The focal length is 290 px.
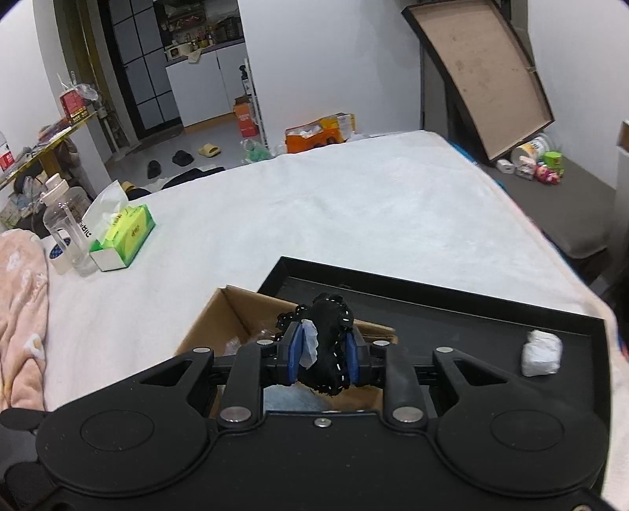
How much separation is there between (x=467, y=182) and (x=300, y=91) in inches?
46.55

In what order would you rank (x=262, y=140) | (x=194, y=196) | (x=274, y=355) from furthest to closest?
(x=262, y=140) → (x=194, y=196) → (x=274, y=355)

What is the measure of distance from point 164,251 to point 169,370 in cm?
47.2

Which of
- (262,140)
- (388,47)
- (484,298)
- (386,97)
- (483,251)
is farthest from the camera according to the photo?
(262,140)

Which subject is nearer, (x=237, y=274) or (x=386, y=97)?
(x=237, y=274)

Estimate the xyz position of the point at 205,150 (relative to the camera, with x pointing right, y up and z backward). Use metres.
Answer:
(-0.832, 0.774, -1.867)

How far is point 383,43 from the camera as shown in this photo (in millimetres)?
1219

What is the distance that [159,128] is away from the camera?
106.11 inches

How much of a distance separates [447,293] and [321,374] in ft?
0.722

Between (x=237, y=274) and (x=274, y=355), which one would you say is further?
(x=237, y=274)

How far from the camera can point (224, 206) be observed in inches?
21.43

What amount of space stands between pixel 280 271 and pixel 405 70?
1.543 m

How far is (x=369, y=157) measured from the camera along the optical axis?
1.953ft

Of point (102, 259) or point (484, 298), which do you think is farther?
point (102, 259)

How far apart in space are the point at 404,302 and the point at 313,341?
22.2cm

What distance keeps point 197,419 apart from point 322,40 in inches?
62.51

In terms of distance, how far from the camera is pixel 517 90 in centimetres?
56.4

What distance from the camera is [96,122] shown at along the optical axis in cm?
206.3

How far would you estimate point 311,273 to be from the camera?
0.357 m

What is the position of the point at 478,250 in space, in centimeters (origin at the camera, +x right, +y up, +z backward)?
(22.1, 1.2, -37.2)

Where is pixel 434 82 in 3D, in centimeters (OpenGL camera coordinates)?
(60.6, 94.8, -128.3)

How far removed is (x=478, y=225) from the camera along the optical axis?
0.407 metres

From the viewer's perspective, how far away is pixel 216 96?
2236 millimetres
